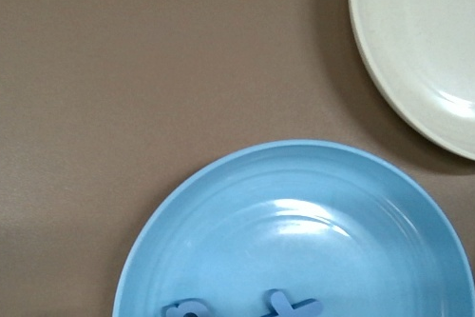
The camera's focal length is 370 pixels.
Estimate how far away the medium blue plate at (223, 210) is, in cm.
19.9
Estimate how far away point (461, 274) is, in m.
0.204
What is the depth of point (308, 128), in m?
0.219
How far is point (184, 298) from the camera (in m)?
0.206
